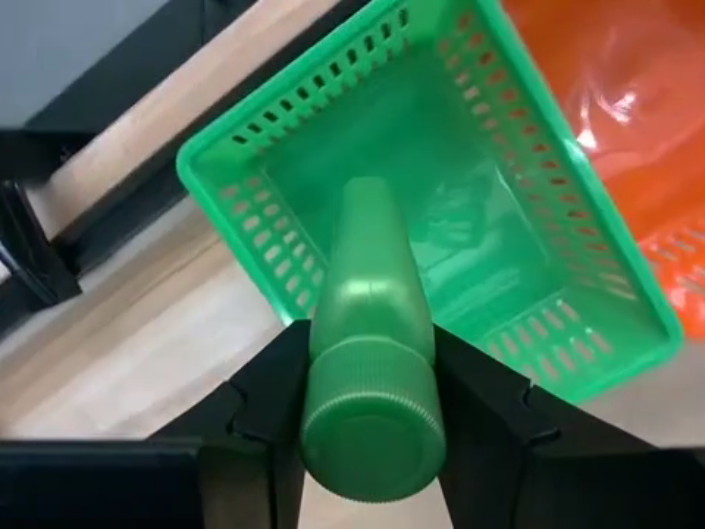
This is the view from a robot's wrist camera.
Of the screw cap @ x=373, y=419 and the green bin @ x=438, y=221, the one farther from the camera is the green bin.
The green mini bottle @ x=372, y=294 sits 9 cm from the camera.
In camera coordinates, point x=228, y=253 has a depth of 22 cm.
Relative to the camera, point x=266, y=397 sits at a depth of 7 cm.
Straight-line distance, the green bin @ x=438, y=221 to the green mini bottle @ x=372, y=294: 13 cm.
